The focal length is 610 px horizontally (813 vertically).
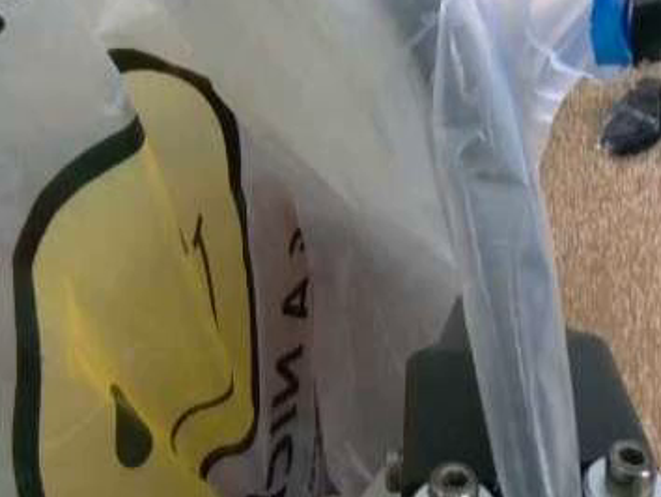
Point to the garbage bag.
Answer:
(154, 299)

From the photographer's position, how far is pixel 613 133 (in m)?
0.414

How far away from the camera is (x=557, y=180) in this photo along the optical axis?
1.387ft

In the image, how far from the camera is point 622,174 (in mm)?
403

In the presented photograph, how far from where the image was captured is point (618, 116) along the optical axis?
1.363 ft
